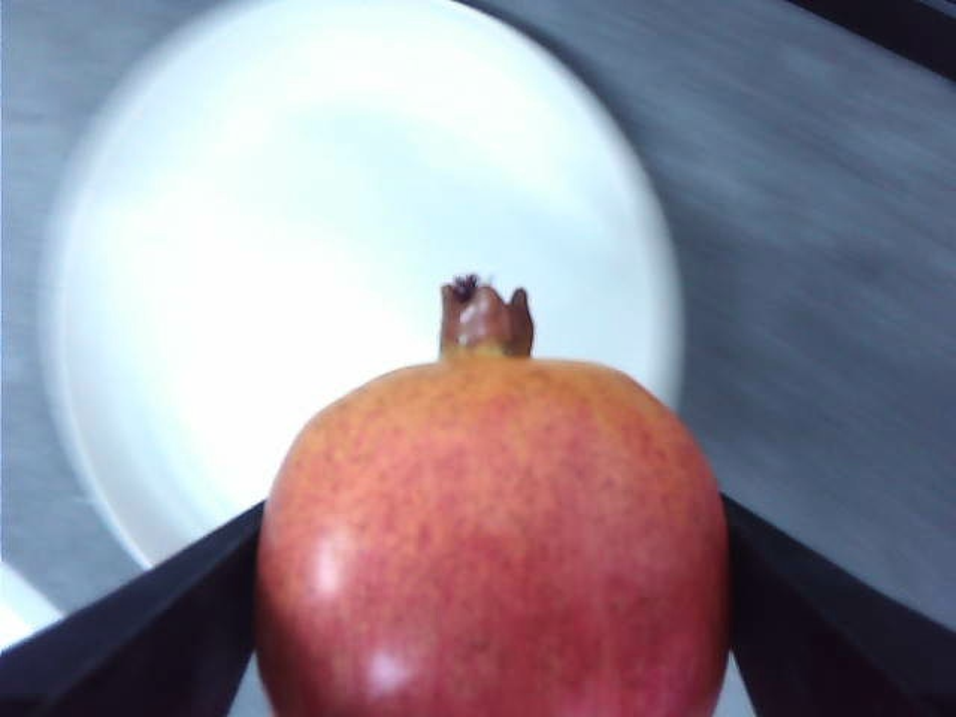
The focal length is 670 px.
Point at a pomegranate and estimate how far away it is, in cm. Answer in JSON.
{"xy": [493, 541], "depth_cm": 8.0}
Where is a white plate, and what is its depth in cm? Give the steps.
Location: (277, 194)
Endpoints: (47, 328), (631, 148)
Span in the image = sqrt((631 - 47)^2 + (328 - 148)^2) = 611 px
Physical span: about 22.0 cm
Distance = focal length * physical span / span in the image = 670 * 22.0 / 611 = 24.1 cm
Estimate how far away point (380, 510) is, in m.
0.083
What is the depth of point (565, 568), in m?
0.081
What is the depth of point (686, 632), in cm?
8.5
